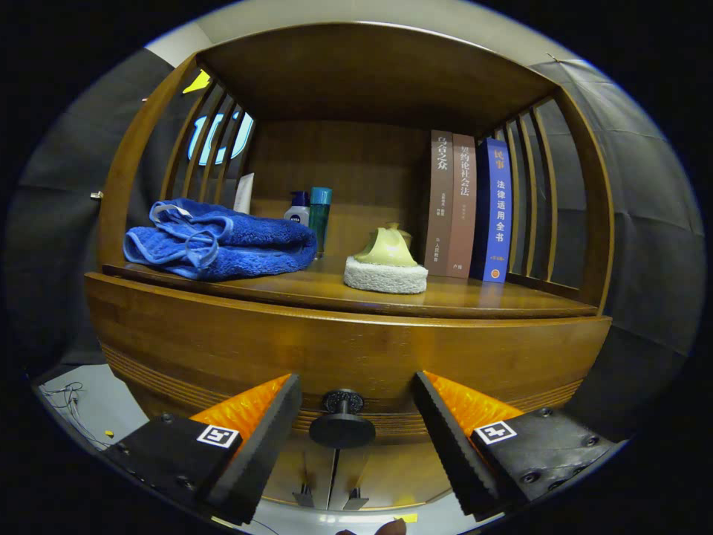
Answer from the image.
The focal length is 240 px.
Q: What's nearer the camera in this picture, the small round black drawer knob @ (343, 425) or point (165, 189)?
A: small round black drawer knob @ (343, 425)
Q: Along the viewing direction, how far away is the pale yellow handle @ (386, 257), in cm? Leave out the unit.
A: 20.3
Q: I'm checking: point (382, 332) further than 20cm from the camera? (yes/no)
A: no
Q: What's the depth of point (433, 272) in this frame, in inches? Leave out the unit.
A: 13.8
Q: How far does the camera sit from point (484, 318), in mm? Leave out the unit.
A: 154
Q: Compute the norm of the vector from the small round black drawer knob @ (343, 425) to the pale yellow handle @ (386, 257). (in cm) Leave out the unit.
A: 14.9
